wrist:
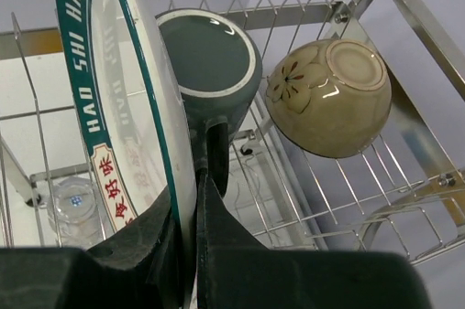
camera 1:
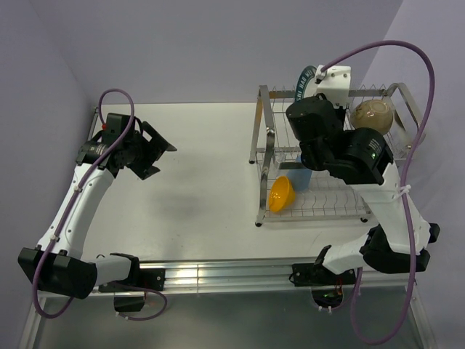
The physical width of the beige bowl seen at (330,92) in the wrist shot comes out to 101 mm.
